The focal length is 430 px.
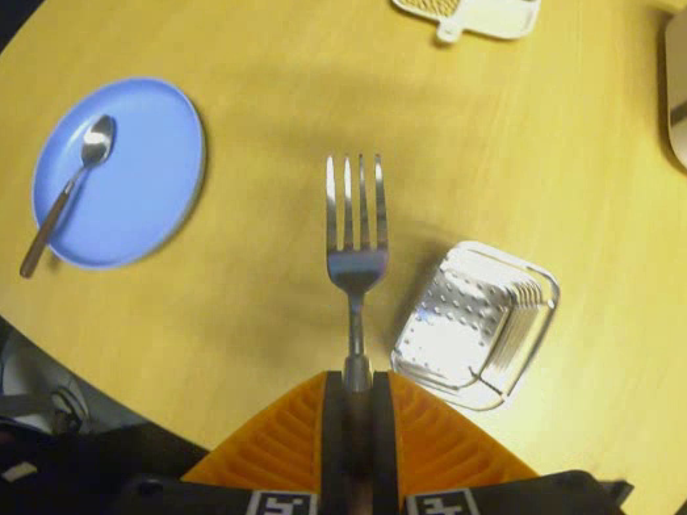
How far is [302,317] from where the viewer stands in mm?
332

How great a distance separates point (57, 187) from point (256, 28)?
0.289 metres

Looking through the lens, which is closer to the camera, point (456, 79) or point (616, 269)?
point (616, 269)

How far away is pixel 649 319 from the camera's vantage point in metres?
0.285

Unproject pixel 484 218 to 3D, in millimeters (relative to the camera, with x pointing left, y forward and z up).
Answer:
(-110, 324, 33)

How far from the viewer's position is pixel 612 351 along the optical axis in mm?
289

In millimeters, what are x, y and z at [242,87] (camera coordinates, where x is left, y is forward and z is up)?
(101, 379, 186)

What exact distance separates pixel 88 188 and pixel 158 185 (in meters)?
0.090

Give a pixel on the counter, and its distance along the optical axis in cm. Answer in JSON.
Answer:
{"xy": [247, 111], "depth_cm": 37.3}

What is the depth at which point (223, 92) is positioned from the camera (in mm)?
381

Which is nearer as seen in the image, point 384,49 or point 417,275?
point 417,275

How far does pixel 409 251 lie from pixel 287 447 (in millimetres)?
246

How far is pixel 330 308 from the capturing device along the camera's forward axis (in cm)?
33.0

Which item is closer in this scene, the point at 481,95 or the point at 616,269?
the point at 616,269

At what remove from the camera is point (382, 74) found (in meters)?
0.358

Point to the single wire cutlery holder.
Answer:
[477,323]

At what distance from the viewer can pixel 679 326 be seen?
277 millimetres

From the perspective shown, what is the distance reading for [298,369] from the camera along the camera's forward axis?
325mm

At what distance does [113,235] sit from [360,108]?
264 mm
